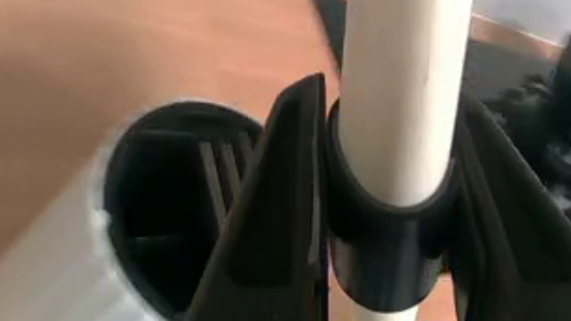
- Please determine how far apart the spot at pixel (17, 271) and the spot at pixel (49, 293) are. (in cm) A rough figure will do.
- It comes to 5 cm.
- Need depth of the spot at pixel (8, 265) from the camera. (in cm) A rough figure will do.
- It's 39 cm away.
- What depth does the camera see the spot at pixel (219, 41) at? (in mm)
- Roughly 685 mm.
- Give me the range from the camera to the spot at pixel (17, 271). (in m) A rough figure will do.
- 0.38 m, roughly.
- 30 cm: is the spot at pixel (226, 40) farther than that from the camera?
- Yep.
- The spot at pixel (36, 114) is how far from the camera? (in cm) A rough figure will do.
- 51 cm from the camera.
